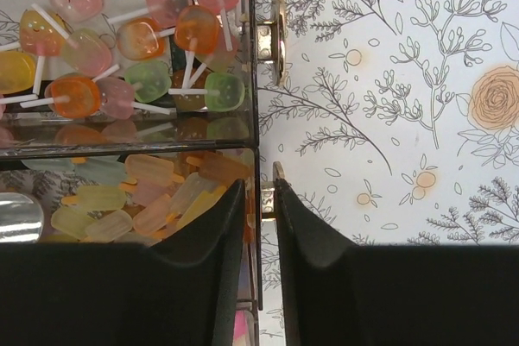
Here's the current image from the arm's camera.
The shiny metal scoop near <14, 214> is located 15.1 centimetres from the end effector's fingertips.
